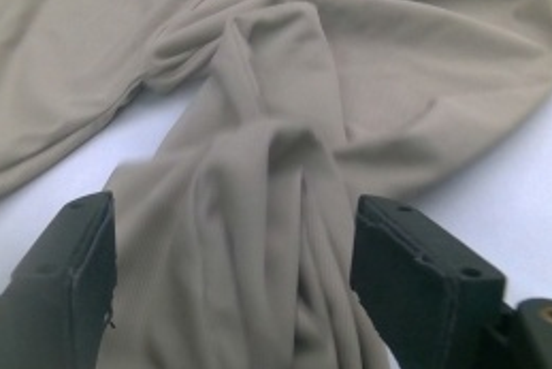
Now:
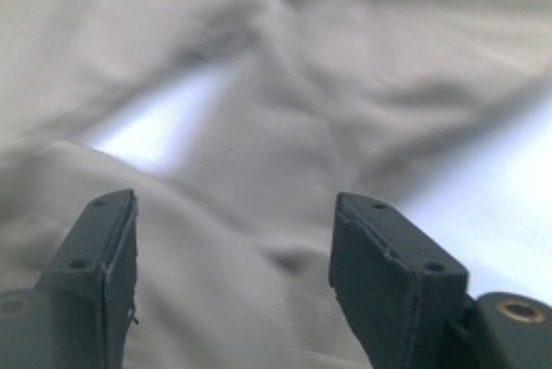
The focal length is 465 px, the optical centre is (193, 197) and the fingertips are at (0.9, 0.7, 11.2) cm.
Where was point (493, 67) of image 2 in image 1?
[468, 107]
